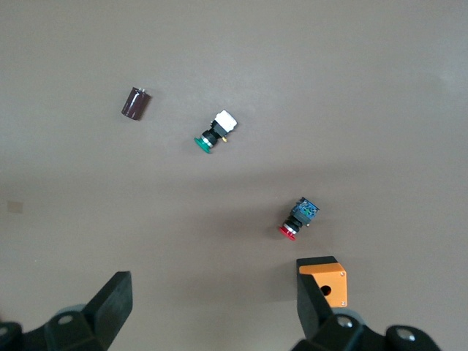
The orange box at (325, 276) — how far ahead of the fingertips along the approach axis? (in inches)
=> 12.6 inches
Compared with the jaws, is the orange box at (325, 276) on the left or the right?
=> right
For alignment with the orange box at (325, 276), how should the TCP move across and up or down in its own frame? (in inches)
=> 6.8 inches to the right; 6.2 inches down
